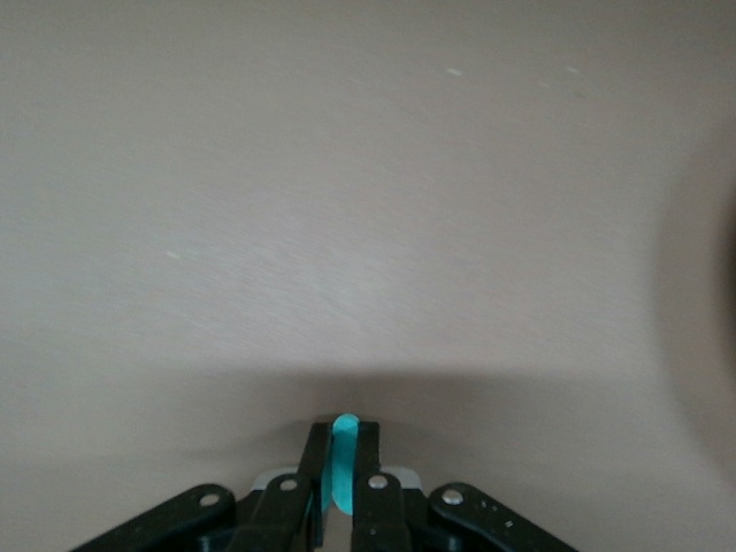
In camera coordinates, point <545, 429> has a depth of 16.9 centimetres.
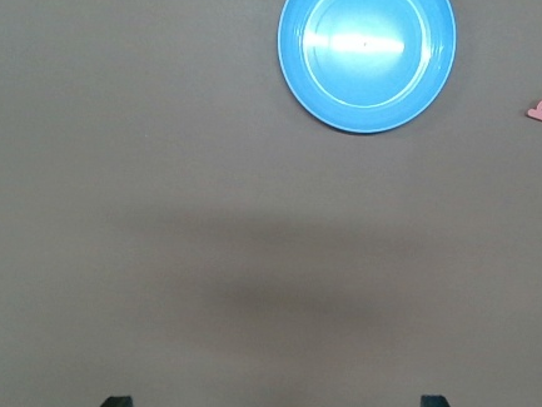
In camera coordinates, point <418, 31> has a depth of 54.2 centimetres.
